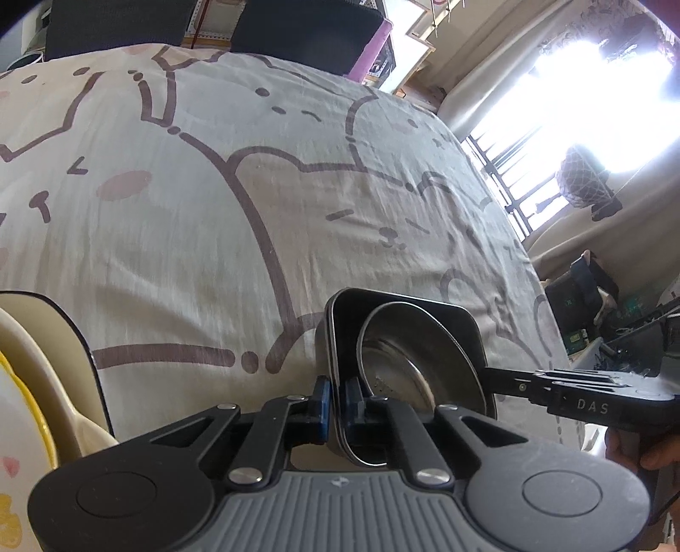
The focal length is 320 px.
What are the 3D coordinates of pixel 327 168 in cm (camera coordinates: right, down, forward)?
(-1.2, -15.2, 31.7)

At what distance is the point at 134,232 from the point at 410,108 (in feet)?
1.793

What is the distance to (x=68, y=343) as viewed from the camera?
0.113m

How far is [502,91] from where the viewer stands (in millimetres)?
1896

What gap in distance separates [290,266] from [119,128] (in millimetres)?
223

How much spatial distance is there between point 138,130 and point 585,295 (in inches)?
74.90

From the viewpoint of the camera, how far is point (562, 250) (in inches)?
65.15

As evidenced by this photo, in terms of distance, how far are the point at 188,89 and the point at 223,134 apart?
9.8 centimetres

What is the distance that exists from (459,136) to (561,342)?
2.505m

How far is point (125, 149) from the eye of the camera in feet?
0.682

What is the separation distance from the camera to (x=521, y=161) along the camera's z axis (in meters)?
2.111

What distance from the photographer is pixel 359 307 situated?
0.190 metres

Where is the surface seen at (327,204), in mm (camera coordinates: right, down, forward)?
(-11, -103, 296)

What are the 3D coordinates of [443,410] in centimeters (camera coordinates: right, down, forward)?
(3.2, 3.1, 8.9)

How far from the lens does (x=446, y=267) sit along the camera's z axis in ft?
1.132

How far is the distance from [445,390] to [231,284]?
0.166 m

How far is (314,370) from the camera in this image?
0.218 metres

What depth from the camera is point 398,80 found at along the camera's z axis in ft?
6.070

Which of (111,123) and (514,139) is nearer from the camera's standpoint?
(111,123)

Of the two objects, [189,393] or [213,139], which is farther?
[213,139]

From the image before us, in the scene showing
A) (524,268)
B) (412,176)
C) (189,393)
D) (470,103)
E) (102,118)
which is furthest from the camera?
(470,103)

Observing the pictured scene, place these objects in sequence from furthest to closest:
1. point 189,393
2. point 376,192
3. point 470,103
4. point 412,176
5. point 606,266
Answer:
point 470,103, point 606,266, point 412,176, point 376,192, point 189,393
